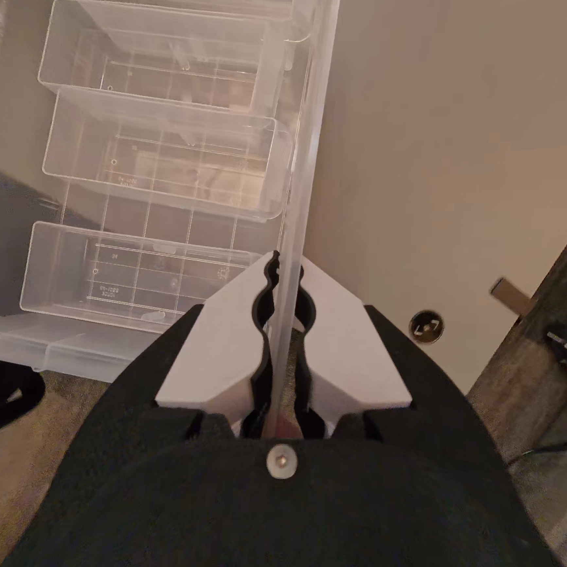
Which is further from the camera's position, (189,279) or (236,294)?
(189,279)

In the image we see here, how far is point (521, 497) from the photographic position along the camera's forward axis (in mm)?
1091

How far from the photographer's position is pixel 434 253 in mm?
250

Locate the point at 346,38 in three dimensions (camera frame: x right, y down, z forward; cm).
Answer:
(5.3, -20.8, 21.9)

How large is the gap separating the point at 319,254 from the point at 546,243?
0.220 metres

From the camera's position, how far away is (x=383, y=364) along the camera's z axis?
0.240 feet

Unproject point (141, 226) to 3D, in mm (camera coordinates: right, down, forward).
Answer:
(-111, -44, 205)

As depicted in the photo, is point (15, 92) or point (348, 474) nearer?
point (348, 474)

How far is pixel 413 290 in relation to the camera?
254 mm

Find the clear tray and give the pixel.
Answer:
(314, 107)

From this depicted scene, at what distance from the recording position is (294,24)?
17.8 centimetres

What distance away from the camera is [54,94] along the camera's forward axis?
0.646ft

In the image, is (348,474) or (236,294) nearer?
(348,474)

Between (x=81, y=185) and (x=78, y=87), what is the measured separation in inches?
2.59

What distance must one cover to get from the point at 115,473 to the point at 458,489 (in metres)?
0.063

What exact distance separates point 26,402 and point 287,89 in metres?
0.591

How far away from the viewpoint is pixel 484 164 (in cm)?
23.9

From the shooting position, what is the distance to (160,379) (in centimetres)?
6.9
